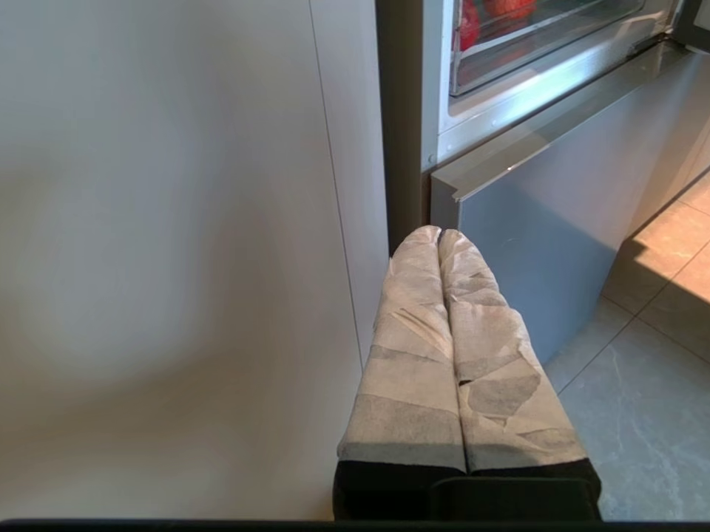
Seen from the camera, the spot at pixel column 234, row 362 lies at a depth of fifty-one centimetres.
Going straight from the spot at pixel column 234, row 461 to the spot at pixel column 679, row 506 covers ninety-five centimetres.
In the real scene, the spot at pixel column 69, row 297 and the spot at pixel column 234, row 362 are separated by nineteen centimetres, point to point.
The scene depth at the spot at pixel column 579, row 352 is one hundred twenty-three centimetres.
